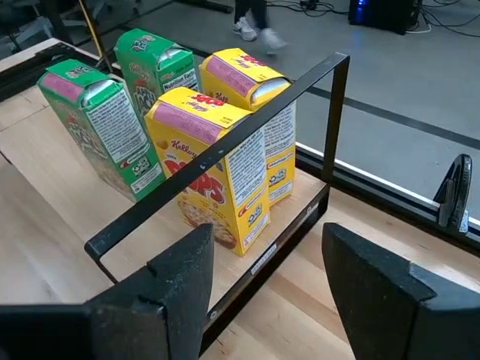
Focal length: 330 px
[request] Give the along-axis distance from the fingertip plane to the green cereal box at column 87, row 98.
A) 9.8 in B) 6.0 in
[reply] B) 6.0 in
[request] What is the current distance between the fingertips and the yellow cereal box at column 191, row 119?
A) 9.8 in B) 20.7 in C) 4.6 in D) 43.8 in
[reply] C) 4.6 in
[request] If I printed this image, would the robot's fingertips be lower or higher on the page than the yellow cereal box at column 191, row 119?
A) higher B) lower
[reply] B) lower
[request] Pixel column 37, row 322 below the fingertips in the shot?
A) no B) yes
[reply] B) yes
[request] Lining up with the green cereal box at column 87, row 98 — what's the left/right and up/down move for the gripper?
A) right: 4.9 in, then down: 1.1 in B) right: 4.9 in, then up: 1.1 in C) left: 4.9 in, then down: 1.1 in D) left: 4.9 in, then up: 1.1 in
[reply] D) left: 4.9 in, then up: 1.1 in
